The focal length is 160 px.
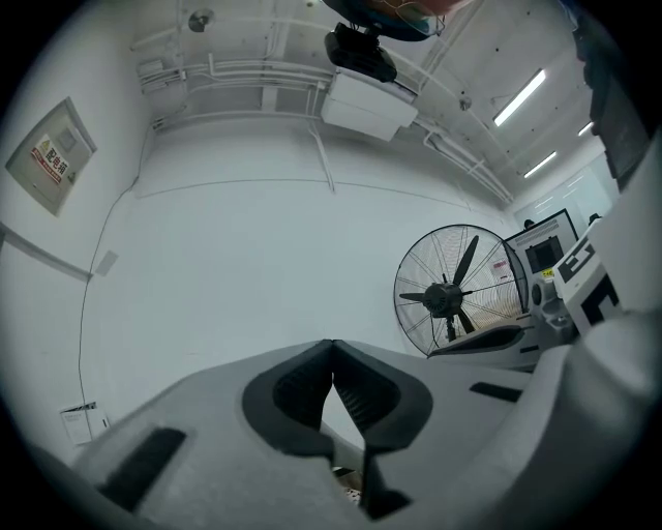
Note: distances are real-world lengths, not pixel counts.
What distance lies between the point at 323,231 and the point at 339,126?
1.599m

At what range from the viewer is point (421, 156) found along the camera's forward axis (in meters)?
2.229

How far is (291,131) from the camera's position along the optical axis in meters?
1.412

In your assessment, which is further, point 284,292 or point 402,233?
point 402,233

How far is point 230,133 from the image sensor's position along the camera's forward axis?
1.176 meters

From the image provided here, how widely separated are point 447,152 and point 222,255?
2.989 meters

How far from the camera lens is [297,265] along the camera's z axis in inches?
37.42

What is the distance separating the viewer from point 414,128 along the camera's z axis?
169.0cm

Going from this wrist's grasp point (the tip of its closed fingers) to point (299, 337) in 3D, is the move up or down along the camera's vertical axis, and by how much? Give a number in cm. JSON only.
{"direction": "down", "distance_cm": 35.1}

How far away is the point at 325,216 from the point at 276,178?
52.1cm

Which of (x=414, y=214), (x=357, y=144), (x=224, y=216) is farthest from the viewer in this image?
(x=357, y=144)

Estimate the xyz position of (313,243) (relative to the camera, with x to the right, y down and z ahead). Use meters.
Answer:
(-0.106, -0.146, 1.035)

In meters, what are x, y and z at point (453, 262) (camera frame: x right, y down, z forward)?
(0.692, -0.017, 0.739)

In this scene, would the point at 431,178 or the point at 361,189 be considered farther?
the point at 431,178

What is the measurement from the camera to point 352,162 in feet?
4.910

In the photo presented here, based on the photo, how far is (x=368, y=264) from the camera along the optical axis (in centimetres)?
110.9

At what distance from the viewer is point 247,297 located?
31.65 inches

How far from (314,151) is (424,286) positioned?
1.574 m

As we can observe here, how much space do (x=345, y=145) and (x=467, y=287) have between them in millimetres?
1881

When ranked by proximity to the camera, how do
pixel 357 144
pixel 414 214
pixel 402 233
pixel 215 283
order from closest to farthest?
pixel 215 283
pixel 402 233
pixel 414 214
pixel 357 144

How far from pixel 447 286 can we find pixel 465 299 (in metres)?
0.206

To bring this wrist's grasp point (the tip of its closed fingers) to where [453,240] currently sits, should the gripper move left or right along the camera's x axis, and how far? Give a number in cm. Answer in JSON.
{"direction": "right", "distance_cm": 68.8}

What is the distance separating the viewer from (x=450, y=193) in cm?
208.0

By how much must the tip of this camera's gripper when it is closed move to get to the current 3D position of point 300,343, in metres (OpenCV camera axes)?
(-0.170, 0.379, 0.698)

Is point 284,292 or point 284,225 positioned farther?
point 284,225

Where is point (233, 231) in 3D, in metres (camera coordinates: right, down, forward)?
(-0.617, -0.219, 0.897)

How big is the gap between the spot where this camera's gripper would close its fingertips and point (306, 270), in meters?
0.863
